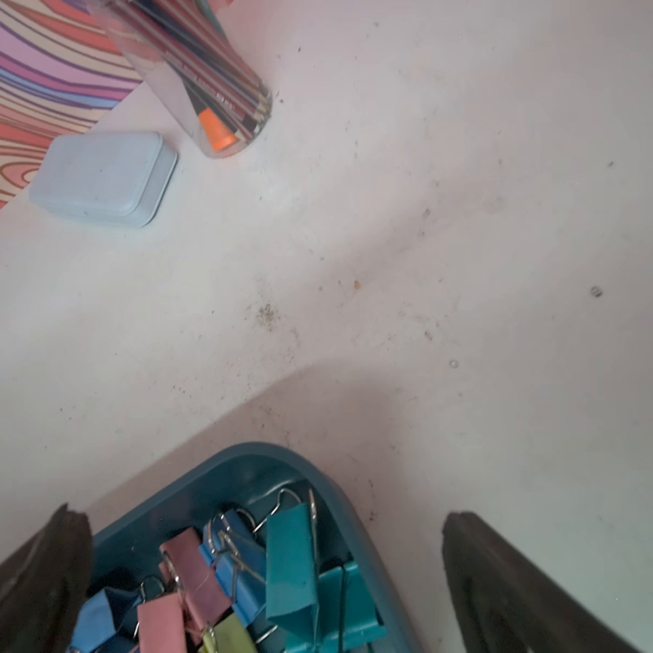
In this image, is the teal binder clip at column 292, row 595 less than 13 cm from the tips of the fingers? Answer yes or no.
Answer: yes
